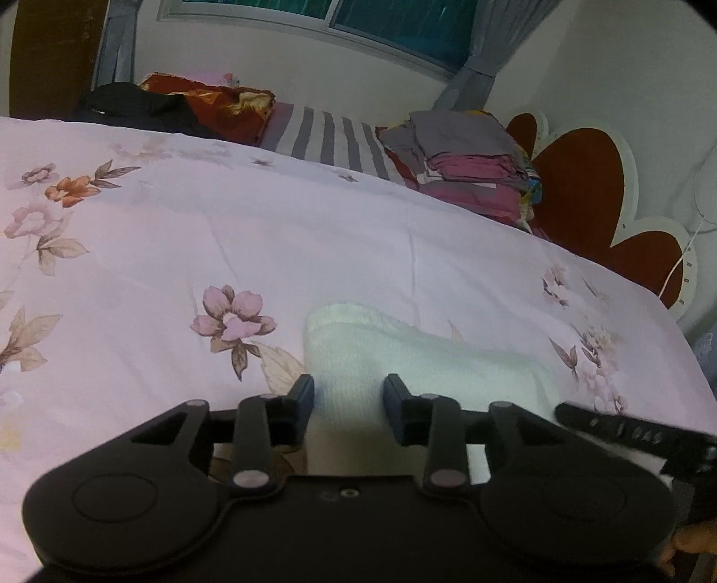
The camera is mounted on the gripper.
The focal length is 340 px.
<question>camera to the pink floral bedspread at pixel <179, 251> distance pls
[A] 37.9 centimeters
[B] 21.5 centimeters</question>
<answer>[B] 21.5 centimeters</answer>
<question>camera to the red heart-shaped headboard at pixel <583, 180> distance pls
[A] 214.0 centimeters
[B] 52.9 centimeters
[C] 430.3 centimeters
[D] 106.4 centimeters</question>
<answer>[D] 106.4 centimeters</answer>
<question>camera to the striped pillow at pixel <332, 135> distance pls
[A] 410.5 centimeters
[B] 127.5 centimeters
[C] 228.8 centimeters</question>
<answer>[B] 127.5 centimeters</answer>
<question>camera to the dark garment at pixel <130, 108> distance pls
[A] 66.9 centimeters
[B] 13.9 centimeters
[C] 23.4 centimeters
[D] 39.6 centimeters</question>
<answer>[A] 66.9 centimeters</answer>
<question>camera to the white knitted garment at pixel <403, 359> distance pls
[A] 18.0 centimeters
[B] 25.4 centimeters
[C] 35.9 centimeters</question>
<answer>[A] 18.0 centimeters</answer>
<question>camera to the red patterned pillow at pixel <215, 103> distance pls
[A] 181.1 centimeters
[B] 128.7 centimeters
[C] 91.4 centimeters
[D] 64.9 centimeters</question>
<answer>[C] 91.4 centimeters</answer>
